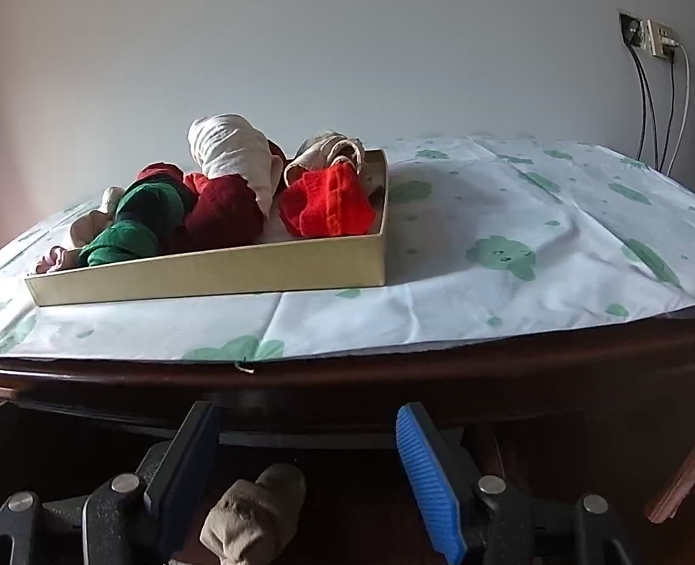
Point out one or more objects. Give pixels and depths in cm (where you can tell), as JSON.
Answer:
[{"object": "shallow tan cardboard tray", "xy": [210, 272], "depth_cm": 21.6}, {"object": "balled tan sock", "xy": [253, 514], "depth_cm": 21.2}, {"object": "wall socket", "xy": [656, 40]}]

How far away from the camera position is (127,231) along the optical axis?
9.20 inches

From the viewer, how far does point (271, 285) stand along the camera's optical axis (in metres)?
0.22

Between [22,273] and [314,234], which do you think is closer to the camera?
[314,234]

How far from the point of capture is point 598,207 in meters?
0.29

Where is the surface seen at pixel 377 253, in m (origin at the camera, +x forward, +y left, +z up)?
(0.201, -0.016, 0.016)

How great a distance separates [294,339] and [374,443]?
0.16 m

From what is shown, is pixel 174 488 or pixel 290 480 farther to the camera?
pixel 290 480

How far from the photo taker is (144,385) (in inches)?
6.43

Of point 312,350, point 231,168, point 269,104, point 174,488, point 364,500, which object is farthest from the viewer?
point 269,104

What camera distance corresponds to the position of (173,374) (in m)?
0.16

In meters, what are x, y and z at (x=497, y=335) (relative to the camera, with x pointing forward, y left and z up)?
(0.152, -0.065, -0.022)

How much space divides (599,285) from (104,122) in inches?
33.80

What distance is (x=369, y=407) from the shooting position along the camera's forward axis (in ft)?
0.52

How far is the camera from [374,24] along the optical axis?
0.55m

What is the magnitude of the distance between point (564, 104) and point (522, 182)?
0.41 metres

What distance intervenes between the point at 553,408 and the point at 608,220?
0.656 ft

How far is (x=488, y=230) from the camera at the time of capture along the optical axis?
0.26 meters
